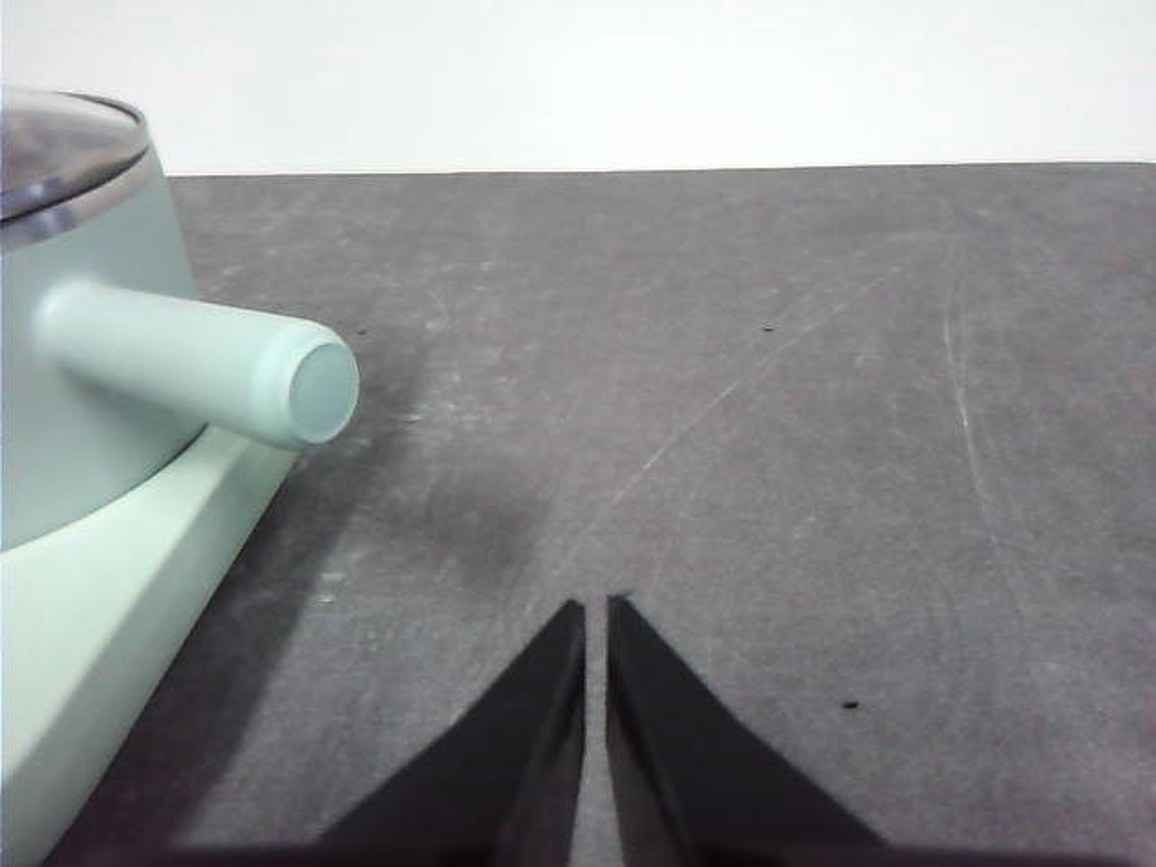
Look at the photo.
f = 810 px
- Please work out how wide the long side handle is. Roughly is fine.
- Roughly 3 centimetres.
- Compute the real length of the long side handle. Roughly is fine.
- It's about 9 centimetres long.
